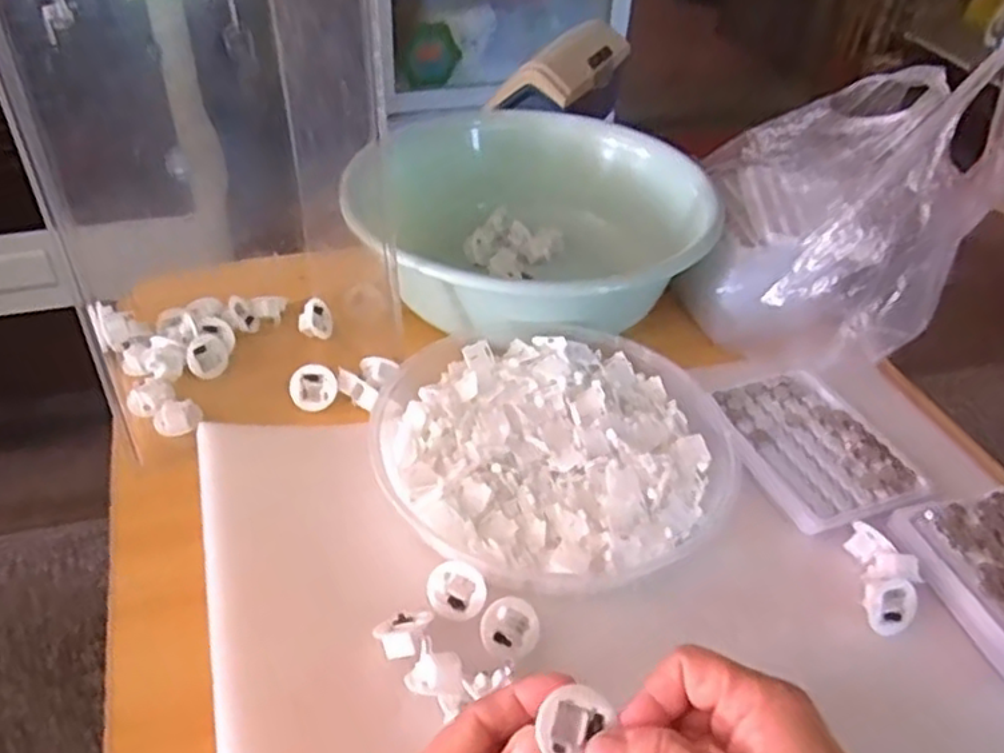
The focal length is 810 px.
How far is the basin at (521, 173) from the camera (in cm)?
67.9
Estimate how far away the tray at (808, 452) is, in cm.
54.6
